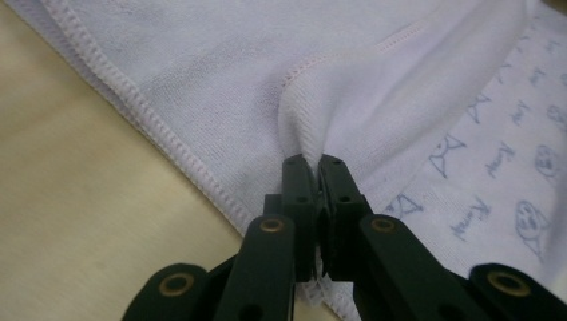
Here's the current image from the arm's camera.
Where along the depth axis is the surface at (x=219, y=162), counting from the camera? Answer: 118mm
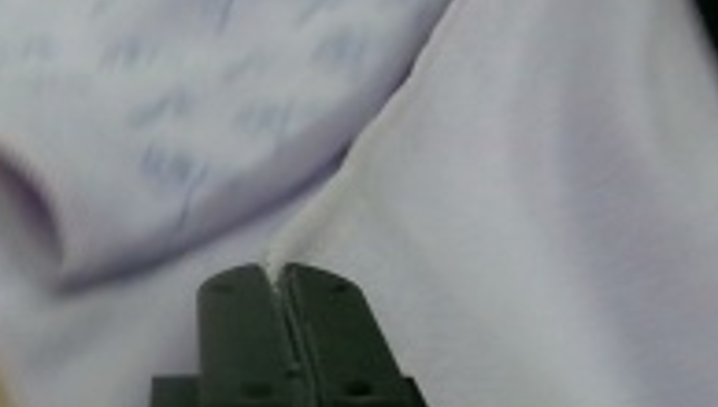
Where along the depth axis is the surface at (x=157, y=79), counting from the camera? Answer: 257mm
